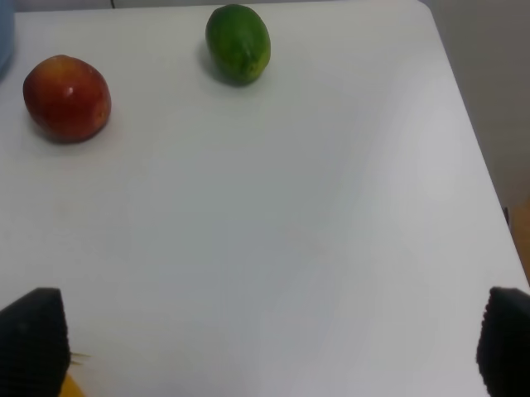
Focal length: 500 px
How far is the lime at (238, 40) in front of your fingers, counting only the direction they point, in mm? approx. 404 millimetres
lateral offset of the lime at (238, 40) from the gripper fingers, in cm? 2.7 centimetres left
